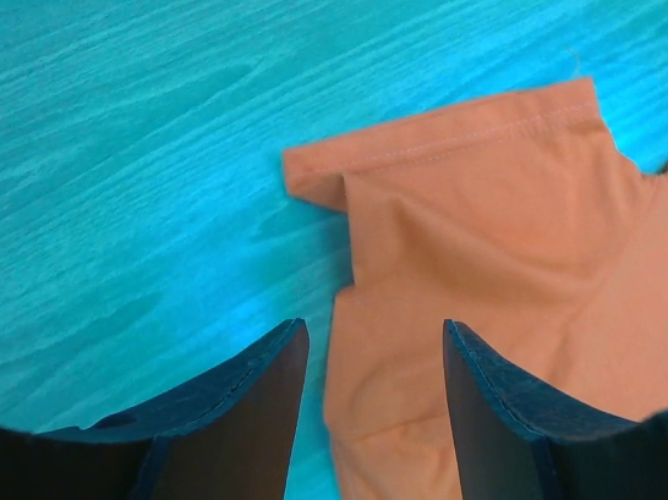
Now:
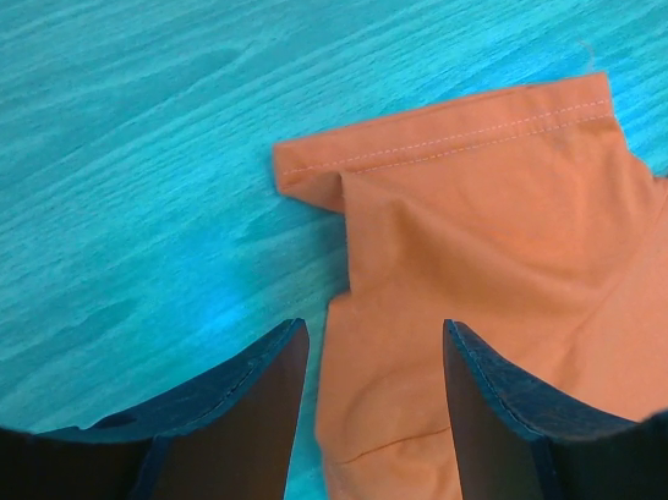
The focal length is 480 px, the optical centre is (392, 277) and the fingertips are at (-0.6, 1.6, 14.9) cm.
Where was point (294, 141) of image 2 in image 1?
[301, 147]
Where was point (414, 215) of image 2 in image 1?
[412, 214]
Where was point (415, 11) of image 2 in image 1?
[412, 25]
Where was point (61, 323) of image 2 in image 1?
[94, 315]
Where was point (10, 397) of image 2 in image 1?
[49, 382]
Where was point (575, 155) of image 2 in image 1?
[565, 155]
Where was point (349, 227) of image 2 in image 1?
[352, 226]
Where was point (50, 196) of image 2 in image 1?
[84, 200]
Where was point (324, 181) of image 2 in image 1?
[329, 183]
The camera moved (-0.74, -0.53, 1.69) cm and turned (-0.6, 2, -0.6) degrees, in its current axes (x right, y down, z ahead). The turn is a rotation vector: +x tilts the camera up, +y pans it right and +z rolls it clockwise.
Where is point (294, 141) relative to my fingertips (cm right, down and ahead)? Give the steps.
Same point in image 1: (301, 147)
Lens distortion: small
Without the rotation = (301, 147) rotated by (0.6, -2, 0.6) degrees = (285, 140)
Disparity in x = 285 - 294 = -9 px, too small to triangulate
Depth by eye ~ 20.7 cm
Right of the camera = (x - centre x) * depth / focal length = (294 - 392) * 20.7 / 480 = -4.2 cm
Down from the camera = (y - centre y) * depth / focal length = (141 - 277) * 20.7 / 480 = -5.9 cm
From the fingertips = (right, down, depth) - fingertips = (-4.2, -5.9, 20.7) - (-0.6, 1.6, 14.9) = (-3.6, -7.5, 5.8) cm
Is that point where the fingertips would close? no
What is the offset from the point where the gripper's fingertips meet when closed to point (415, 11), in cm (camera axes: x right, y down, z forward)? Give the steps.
Same point in image 1: (412, 25)
Lens distortion: small
Without the rotation = (412, 25) rotated by (0.6, -2, 0.6) degrees = (398, 19)
Disparity in x = 398 - 415 = -17 px
Pixels from centre = 398 - 392 = 6 px
Depth = (focal length * move right - pixels from centre * move ahead) / disparity = (480 * (-0.74) - 6 * 1.69) / (-17) = (-355.2 - 10.14) / (-17) = -365.34 / (-17) = 21.5 cm
Right of the camera = (x - centre x) * depth / focal length = (415 - 392) * 21.5 / 480 = 1.0 cm
Down from the camera = (y - centre y) * depth / focal length = (11 - 277) * 21.5 / 480 = -11.9 cm
From the fingertips = (right, down, depth) - fingertips = (1.0, -11.9, 21.5) - (-0.6, 1.6, 14.9) = (1.6, -13.5, 6.6) cm
Is that point where the fingertips would close? no
